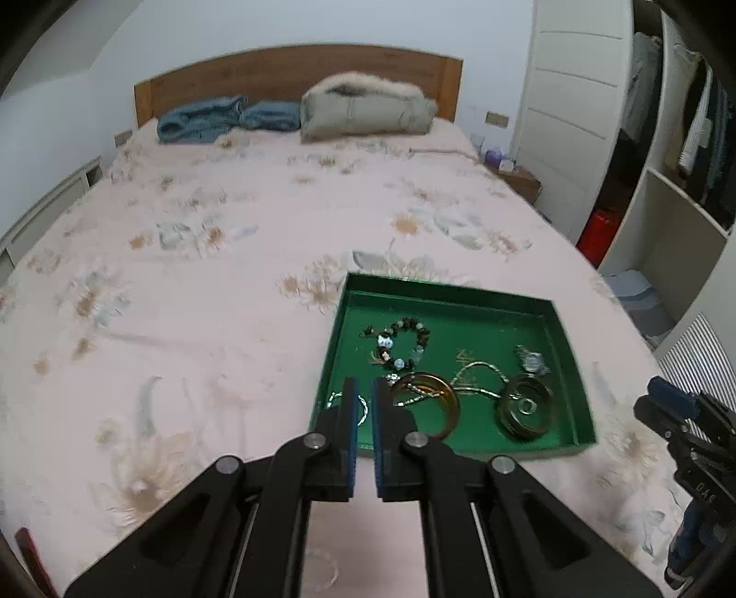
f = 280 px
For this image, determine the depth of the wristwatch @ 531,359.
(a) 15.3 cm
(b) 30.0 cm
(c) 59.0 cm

(b)

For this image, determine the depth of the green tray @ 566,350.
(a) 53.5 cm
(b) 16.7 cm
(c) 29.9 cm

(c)

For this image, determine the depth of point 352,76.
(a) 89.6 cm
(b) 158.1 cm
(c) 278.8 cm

(a)

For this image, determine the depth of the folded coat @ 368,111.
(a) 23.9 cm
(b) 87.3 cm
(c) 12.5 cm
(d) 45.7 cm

(b)

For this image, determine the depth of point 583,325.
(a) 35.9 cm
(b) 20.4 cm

(a)

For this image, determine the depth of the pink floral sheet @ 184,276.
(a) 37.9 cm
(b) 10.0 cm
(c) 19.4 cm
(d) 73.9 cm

(a)

